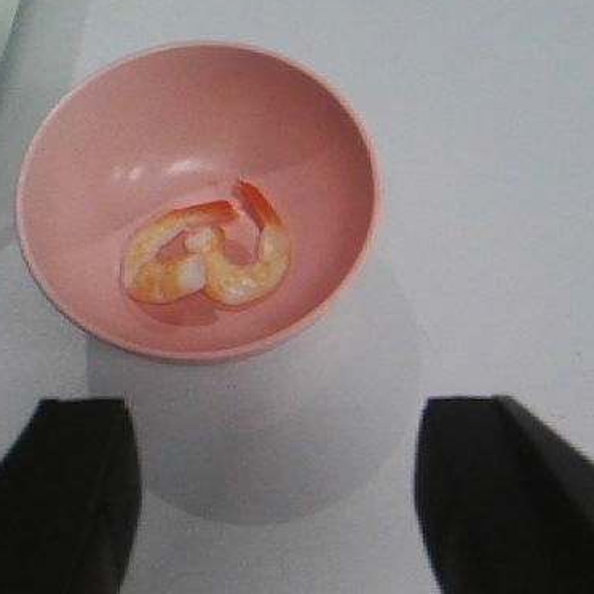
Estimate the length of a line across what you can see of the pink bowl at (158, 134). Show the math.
Real size ≈ 13.3 cm
Edge pixels: (16, 202), (377, 202)
Size in the image = 377 - 16 = 361 px
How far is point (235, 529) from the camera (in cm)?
29.6
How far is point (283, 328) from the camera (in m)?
0.30
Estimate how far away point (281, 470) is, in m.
0.30
